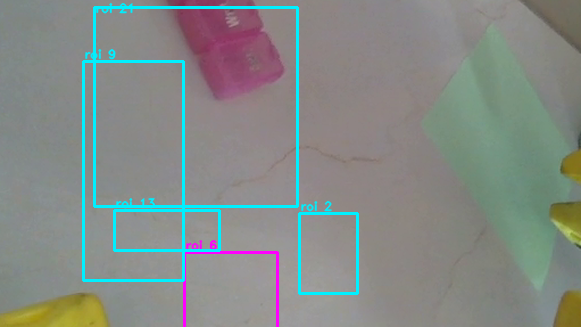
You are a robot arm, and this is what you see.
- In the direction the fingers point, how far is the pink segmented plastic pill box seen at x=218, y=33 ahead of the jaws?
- About 17 cm along the axis.
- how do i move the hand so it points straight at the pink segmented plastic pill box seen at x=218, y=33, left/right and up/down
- The offset is 6 cm to the left and 2 cm up.
